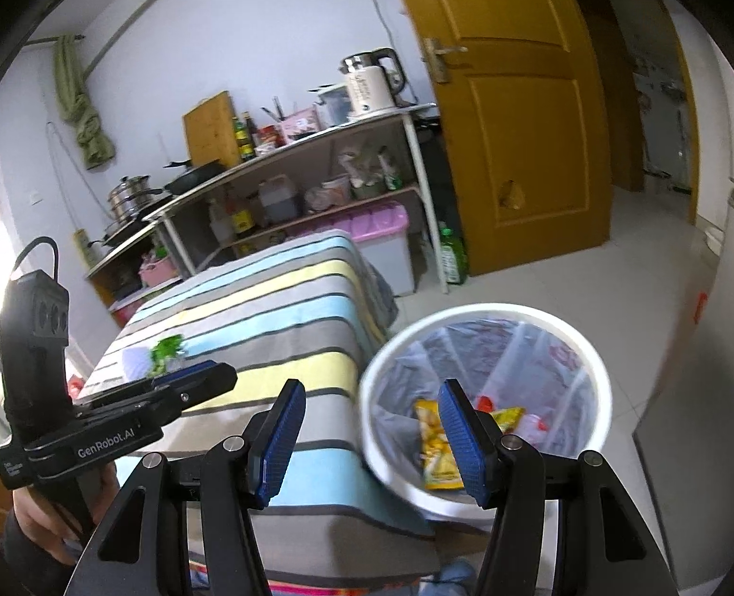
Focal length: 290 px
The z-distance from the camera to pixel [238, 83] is 105.4 centimetres.
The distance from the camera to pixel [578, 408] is 22.3 centimetres.
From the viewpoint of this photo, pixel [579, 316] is 84.0 centimetres away.
